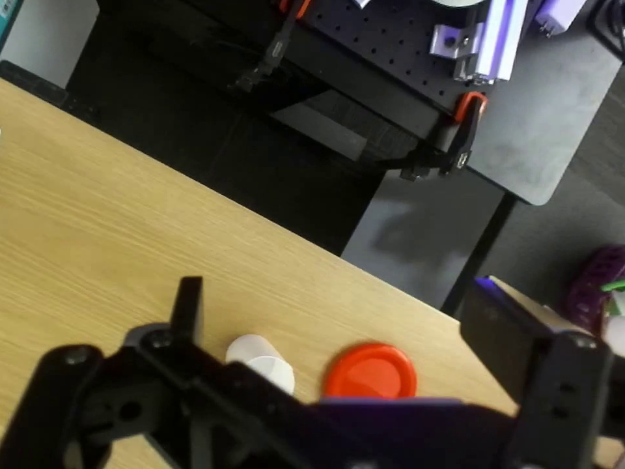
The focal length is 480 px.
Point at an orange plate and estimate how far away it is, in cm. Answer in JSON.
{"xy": [373, 372], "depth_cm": 67.1}
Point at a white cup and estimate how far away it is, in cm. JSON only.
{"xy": [251, 350], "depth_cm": 57.7}
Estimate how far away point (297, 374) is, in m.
0.649
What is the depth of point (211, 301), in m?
0.611
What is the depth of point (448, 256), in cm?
96.6
